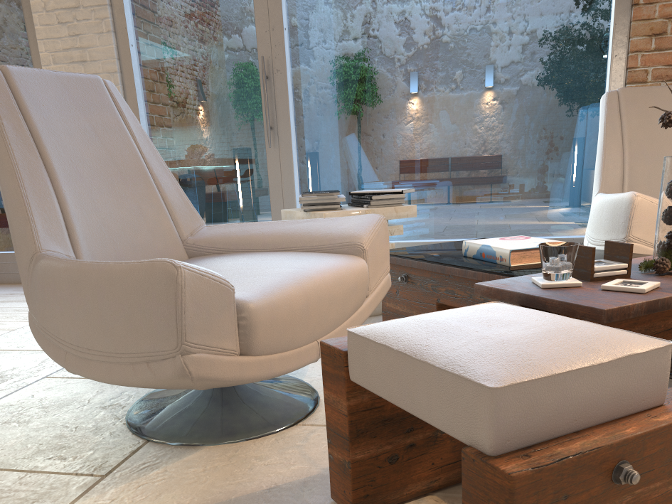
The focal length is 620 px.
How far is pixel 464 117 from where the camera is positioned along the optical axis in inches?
152

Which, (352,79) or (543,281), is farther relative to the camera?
(352,79)

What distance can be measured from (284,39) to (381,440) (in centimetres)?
325

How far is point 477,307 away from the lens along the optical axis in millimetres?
1148

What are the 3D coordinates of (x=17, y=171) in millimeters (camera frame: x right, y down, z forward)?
(-841, -205, 1720)

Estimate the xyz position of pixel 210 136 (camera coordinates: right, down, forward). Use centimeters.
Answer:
(-81, -72, 423)

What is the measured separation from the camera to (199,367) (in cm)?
125

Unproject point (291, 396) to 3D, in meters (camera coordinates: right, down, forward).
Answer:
(-0.14, 0.43, 1.82)

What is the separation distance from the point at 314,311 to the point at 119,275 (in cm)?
52

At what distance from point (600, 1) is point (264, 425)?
312 cm

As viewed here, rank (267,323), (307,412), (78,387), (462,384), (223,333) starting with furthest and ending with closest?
(78,387), (307,412), (267,323), (223,333), (462,384)

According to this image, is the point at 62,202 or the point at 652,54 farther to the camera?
the point at 652,54

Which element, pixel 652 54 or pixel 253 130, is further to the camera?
pixel 253 130

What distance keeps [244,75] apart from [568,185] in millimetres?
2074

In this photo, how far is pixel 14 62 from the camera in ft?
14.7

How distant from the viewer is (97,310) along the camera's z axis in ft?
4.33

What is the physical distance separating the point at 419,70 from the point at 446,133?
0.39 m

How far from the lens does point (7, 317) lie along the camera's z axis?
3.42 meters

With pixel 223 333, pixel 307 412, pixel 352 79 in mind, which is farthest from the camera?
pixel 352 79

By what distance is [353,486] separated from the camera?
3.79 feet

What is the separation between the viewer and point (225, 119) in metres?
4.19

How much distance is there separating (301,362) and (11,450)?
0.82 metres

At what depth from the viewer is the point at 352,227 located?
1976 millimetres
